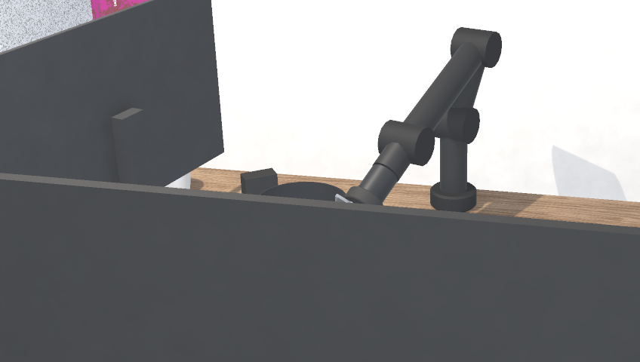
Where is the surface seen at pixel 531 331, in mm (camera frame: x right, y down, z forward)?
(261, 186, 1296)

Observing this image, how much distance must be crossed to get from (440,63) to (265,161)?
1.637 feet

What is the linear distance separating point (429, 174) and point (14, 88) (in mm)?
1081

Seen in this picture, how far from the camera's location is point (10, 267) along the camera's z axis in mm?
1501

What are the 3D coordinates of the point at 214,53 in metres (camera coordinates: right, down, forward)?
(-0.203, -0.246, 2.022)

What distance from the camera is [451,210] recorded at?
2.031m

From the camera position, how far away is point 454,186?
2032 mm

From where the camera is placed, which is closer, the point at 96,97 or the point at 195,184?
the point at 96,97

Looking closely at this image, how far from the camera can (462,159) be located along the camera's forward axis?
201.3 cm

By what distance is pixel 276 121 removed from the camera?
2.460m

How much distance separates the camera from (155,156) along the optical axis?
1.919 metres

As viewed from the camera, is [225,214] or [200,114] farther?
[200,114]

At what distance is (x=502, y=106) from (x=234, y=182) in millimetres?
605

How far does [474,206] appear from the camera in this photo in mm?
2050

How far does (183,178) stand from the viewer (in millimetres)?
2143

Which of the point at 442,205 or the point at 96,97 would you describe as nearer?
the point at 96,97

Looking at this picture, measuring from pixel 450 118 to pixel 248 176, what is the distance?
0.398 meters
